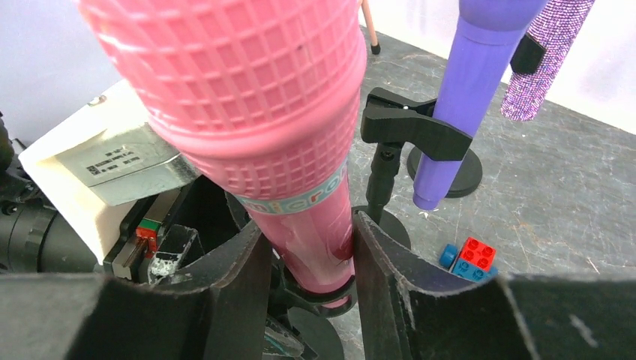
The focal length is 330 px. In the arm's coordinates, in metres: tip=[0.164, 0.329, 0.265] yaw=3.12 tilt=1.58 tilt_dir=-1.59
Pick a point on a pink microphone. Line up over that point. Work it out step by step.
Pink microphone: pixel (241, 69)
Where the gripper would land: (321, 345)
Error right in the image ≈ -0.006 m
Error up in the image ≈ -0.039 m, ignoring height (the point only appears above the landing spot because of the viewpoint)
Image right, in the arm's axes = (cos(yaw), sin(yaw)) = (cos(3.12), sin(3.12)) = (-1.000, 0.022)
Image up, in the arm's axes = (-sin(yaw), cos(yaw)) = (-0.022, -1.000)
Move = error right * image right + error up * image up = -0.006 * (-1.000, 0.022) + (-0.039) * (-0.022, -1.000) = (0.007, 0.039) m
Goal = tip + move = (0.164, 0.329) + (0.007, 0.039) = (0.171, 0.368) m
Length of the move = sqrt(0.007^2 + 0.039^2) = 0.040 m
Lined up before moving (within 0.02 m)? 0.040 >= 0.02, so no
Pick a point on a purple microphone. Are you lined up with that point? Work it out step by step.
Purple microphone: pixel (493, 22)
Where the gripper would land: (321, 345)
Error right in the image ≈ 0.094 m
Error up in the image ≈ 0.084 m
Image right, in the arm's axes = (cos(yaw), sin(yaw)) = (cos(3.12), sin(3.12)) = (-1.000, 0.022)
Image up, in the arm's axes = (-sin(yaw), cos(yaw)) = (-0.022, -1.000)
Move = error right * image right + error up * image up = 0.094 * (-1.000, 0.022) + 0.084 * (-0.022, -1.000) = (-0.096, -0.082) m
Goal = tip + move = (0.164, 0.329) + (-0.096, -0.082) = (0.068, 0.247) m
Length of the move = sqrt((-0.096)^2 + (-0.082)^2) = 0.126 m
Lined up (within 0.02 m)? 0.126 >= 0.02, so no
